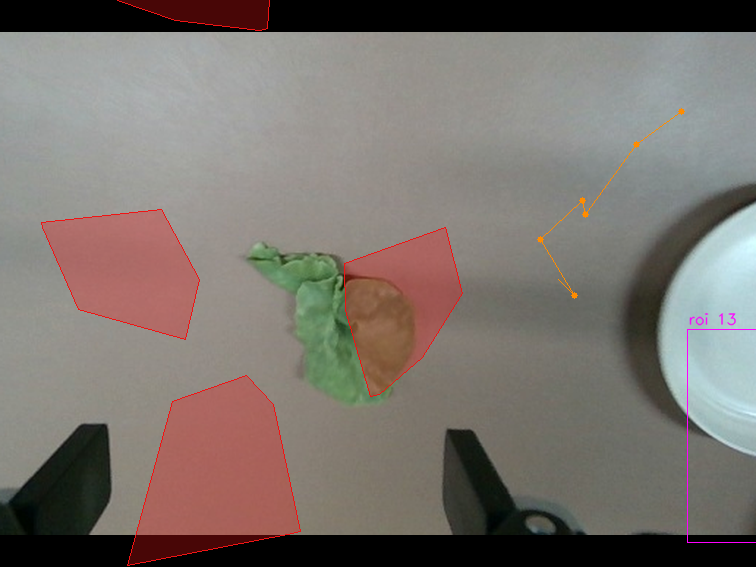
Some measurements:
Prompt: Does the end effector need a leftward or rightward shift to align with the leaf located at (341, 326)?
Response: right

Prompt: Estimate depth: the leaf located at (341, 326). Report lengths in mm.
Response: 425

